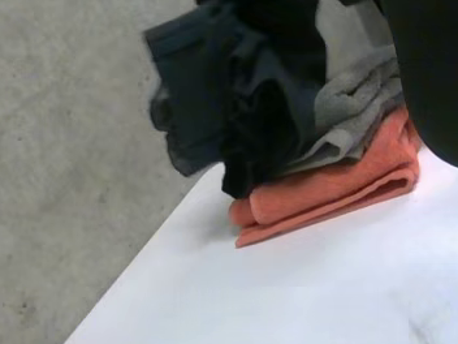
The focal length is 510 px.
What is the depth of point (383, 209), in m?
0.506
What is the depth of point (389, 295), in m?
0.402
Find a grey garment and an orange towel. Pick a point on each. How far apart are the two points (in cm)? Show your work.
Grey garment: at (354, 102), depth ≈ 53.8 cm
Orange towel: at (302, 200), depth ≈ 55.5 cm
Difference across the image ≈ 11.8 cm
Depth difference = 55.5 - 53.8 = 1.7 cm
Distance = √(difference across the image² + depth difference²) = √(11.8² + 1.7²) = 11.9 cm
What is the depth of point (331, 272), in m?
0.469
